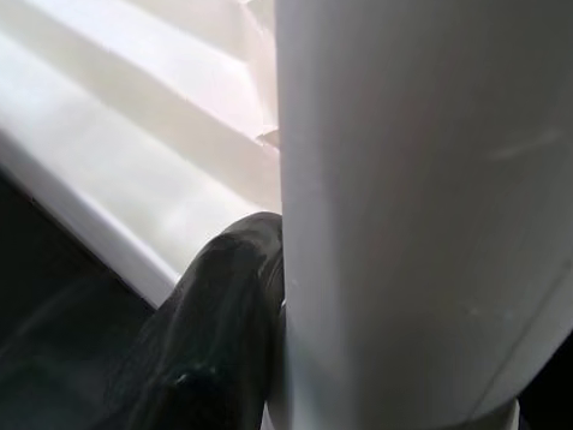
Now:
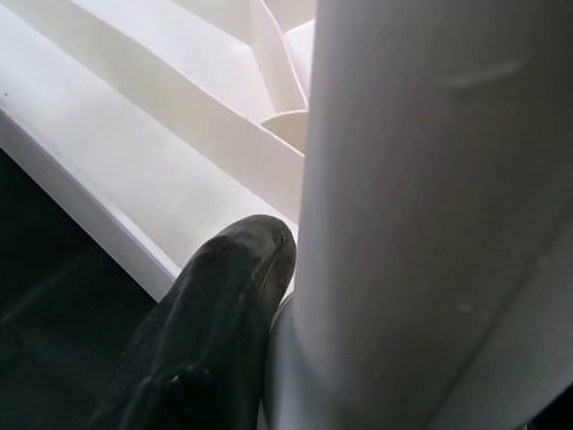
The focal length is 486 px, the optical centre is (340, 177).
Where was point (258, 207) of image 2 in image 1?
[259, 205]
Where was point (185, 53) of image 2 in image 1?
[184, 68]
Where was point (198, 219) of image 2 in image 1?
[205, 218]
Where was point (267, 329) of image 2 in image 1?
on the gripper
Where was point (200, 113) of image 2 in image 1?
[201, 123]
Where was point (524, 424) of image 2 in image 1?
on the gripper
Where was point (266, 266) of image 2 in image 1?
on the gripper
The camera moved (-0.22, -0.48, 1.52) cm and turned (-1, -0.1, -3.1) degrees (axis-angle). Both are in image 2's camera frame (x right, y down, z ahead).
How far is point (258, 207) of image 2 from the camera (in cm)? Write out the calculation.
Match in image 1: (259, 205)
Lens distortion: small
With the camera's turn undone = (259, 205) rotated by (1, 0.1, 3.1) degrees = (259, 192)
Shift in y = 192 - 207 = -15 px
Pixels from centre = 192 - 177 = 15 px
Depth = (focal length * move down - pixels from centre * move ahead) / shift = (486 * (-0.48) - 15 * 1.52) / (-15) = (-233.28 - 22.8) / (-15) = -256.08 / (-15) = 17.1 cm
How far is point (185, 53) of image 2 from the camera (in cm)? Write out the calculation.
Match in image 1: (184, 68)
Lens distortion: small
With the camera's turn undone = (184, 68) rotated by (1, 0.1, 3.1) degrees = (191, 51)
Shift in x = 191 - 185 = 6 px, too small to triangulate
Estimated depth ~ 21.8 cm
